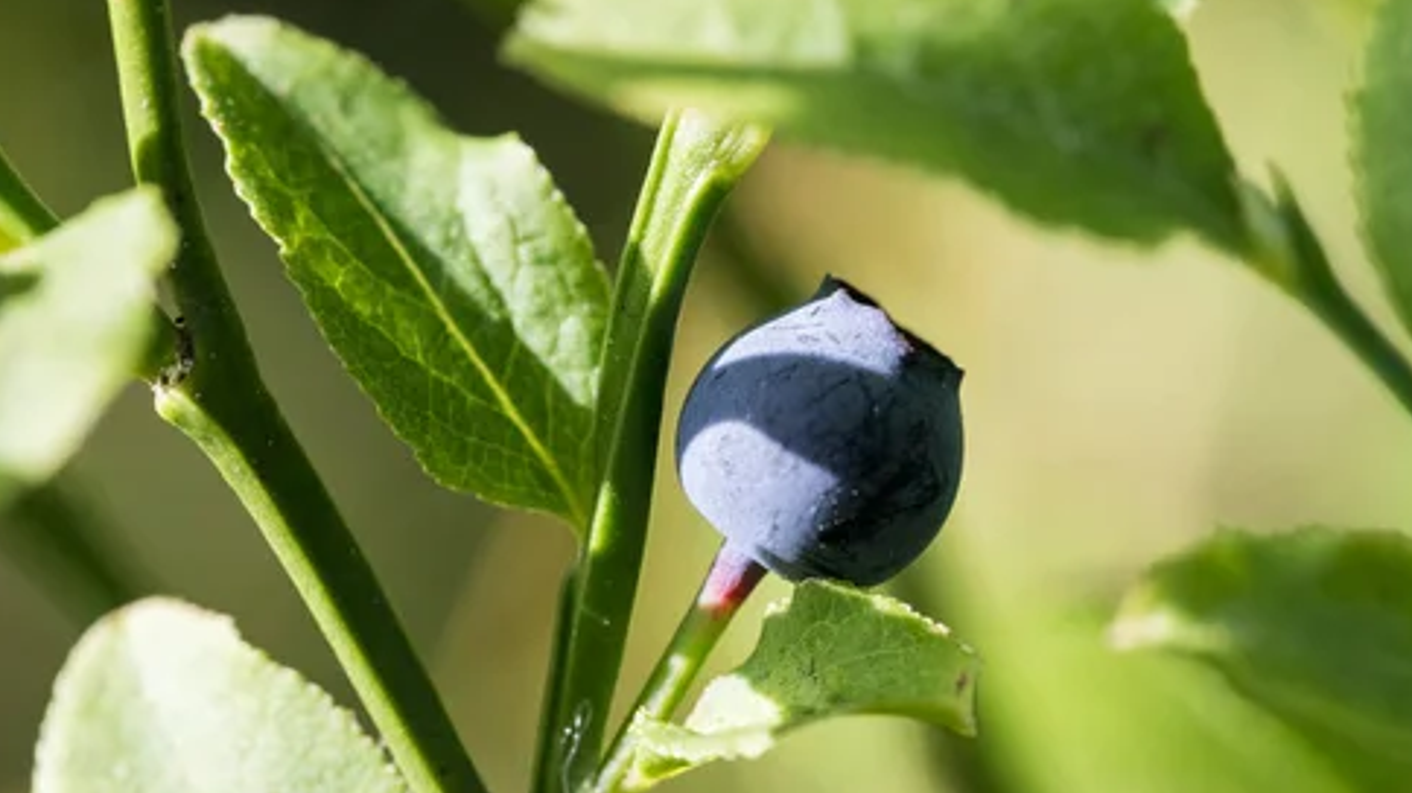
length (the green leaf at (421, 258)): 1.7 cm
the green leaf at (421, 258) width: 0.8 cm
the blueberry depth from viewpoint: 8.7 cm
